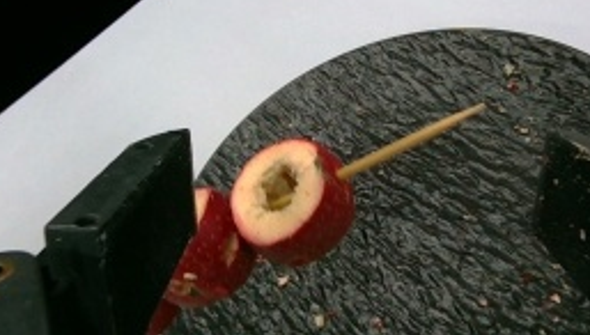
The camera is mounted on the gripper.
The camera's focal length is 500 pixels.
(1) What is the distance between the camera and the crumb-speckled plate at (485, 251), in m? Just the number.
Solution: 0.179
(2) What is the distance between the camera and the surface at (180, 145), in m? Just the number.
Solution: 0.093
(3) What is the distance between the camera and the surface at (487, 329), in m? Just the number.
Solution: 0.162
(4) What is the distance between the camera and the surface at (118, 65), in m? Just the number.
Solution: 0.444
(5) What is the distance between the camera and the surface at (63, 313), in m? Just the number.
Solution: 0.069
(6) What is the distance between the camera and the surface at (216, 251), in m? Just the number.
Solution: 0.129
